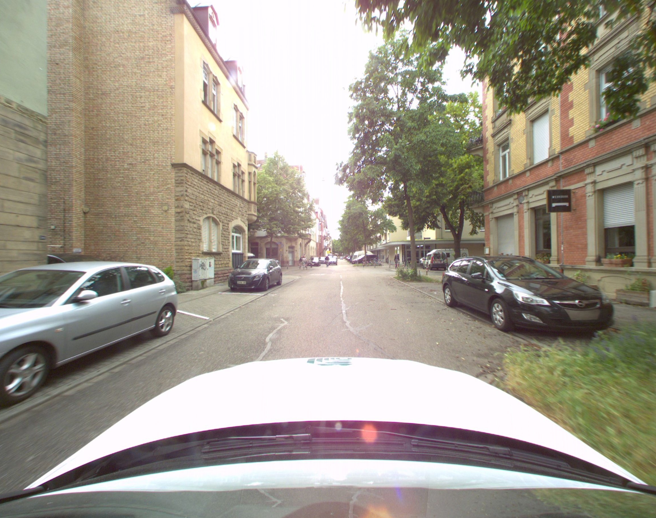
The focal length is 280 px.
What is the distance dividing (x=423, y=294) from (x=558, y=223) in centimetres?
580

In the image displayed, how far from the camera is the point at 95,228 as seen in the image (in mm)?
11961

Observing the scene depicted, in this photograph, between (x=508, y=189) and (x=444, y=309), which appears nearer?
(x=444, y=309)

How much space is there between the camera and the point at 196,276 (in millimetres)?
11879

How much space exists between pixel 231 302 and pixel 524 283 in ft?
26.7

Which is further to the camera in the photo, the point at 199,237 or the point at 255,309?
the point at 199,237

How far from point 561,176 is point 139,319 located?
13.6 metres

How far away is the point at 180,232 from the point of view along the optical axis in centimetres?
1172

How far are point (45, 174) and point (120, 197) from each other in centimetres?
625

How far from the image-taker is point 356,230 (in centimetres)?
4703

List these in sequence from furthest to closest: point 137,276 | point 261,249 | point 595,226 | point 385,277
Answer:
point 261,249
point 385,277
point 595,226
point 137,276

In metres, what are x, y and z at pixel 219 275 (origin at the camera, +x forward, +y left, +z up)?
(14.82, 5.89, -0.87)

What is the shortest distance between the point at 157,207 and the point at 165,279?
7.88 m

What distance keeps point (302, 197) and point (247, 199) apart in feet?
43.5

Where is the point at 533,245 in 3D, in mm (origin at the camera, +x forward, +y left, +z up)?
(12120, -8942, 579)

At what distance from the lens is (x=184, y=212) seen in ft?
38.5

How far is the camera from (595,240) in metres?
8.90

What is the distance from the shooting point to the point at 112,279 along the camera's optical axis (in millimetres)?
4503

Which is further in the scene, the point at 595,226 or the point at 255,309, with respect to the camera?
the point at 595,226

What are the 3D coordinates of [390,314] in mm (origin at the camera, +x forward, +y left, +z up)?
(6946, -1565, -1375)

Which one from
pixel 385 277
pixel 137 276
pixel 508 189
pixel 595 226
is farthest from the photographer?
pixel 385 277

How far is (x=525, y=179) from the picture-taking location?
12.3m

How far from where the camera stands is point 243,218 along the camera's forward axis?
61.6ft
